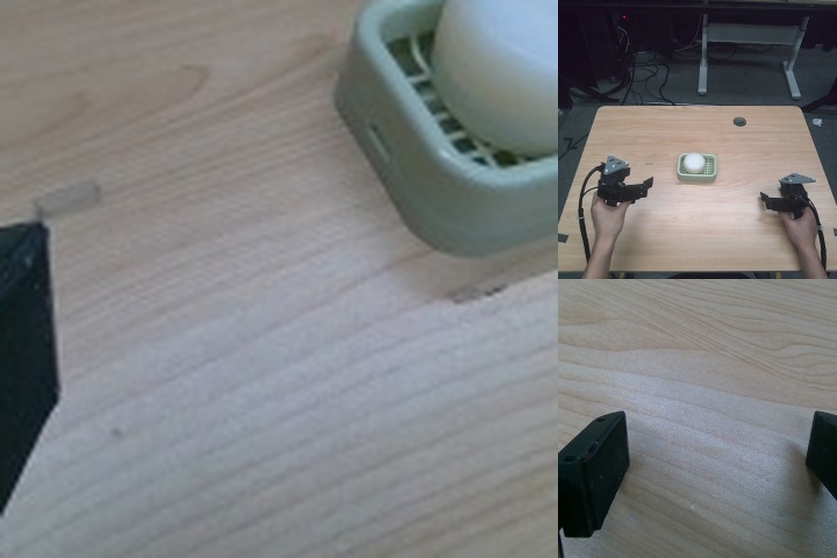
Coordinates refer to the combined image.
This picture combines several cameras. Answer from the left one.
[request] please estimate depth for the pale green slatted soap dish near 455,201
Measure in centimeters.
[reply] about 24.1 centimeters
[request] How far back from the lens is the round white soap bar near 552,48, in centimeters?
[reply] about 23.4 centimeters
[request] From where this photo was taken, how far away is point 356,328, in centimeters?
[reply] about 23.9 centimeters
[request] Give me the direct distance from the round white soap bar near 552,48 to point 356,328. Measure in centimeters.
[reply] about 9.7 centimeters
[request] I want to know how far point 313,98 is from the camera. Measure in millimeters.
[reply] about 285 millimeters
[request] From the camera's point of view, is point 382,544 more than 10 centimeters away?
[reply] yes
